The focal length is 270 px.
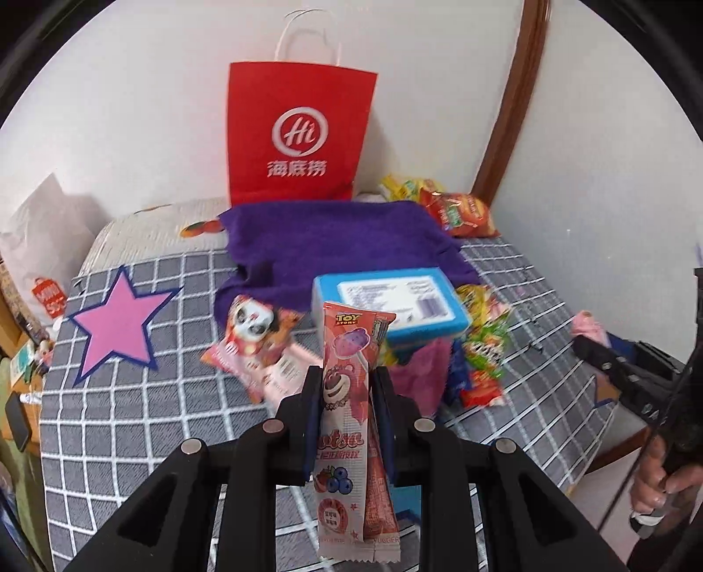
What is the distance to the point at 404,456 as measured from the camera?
66 mm

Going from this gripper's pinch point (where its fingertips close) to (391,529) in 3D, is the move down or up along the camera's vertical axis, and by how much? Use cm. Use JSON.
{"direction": "down", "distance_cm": 4.1}

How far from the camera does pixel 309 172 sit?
41.0cm

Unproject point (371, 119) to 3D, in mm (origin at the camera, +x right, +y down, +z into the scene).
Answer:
(51, -396, 474)

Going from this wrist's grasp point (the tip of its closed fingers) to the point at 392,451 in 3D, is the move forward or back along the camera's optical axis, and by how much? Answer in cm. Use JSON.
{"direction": "back", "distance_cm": 6.2}

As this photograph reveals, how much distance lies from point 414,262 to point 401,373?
0.825 feet

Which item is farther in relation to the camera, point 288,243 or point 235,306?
point 288,243

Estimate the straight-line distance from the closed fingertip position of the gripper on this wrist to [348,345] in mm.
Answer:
25

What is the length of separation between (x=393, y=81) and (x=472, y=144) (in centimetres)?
31.9

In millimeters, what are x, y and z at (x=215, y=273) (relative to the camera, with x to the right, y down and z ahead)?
(-176, -42, 327)

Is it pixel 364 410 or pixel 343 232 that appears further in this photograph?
pixel 343 232

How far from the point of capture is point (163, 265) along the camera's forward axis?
314mm

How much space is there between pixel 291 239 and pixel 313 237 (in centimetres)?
3.5

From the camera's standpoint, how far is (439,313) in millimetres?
272

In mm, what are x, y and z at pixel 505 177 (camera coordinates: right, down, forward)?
(472, -379, 636)

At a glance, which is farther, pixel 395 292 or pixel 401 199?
pixel 401 199

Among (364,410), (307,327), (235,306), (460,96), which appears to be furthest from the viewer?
(460,96)

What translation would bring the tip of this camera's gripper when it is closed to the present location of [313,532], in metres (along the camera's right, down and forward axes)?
(-0.026, 0.145, 0.026)

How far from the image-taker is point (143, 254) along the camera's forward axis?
1.080 feet

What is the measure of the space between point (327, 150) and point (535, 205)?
58.5 cm

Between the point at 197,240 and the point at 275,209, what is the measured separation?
0.14m

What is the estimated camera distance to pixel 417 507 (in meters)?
0.18

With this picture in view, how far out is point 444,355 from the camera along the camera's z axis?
0.805ft

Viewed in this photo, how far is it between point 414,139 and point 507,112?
0.32 metres

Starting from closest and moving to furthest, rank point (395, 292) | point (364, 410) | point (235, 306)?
point (364, 410) → point (235, 306) → point (395, 292)

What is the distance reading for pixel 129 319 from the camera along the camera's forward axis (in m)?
0.25

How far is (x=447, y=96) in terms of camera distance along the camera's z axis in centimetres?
46.9
